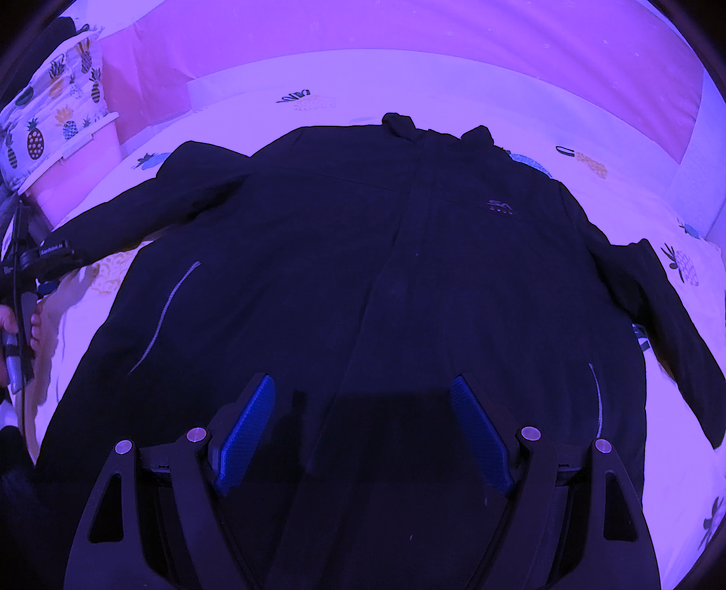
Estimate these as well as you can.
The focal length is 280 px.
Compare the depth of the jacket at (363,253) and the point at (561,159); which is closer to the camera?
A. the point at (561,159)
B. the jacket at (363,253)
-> B
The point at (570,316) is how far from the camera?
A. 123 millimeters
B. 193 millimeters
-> B
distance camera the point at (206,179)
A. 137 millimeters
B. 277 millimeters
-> B
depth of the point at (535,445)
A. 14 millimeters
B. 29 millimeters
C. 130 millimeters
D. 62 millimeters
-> D
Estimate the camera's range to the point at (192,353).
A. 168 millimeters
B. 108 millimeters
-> A
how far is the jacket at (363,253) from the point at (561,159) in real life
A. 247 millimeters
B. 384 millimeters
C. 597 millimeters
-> C
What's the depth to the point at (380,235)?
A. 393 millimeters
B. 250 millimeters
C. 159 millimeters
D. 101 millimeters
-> B
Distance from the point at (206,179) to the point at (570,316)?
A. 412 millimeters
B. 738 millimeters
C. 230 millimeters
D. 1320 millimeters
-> A
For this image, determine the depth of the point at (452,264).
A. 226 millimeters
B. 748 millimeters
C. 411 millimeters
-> A
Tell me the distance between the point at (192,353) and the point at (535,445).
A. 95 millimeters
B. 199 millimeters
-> B
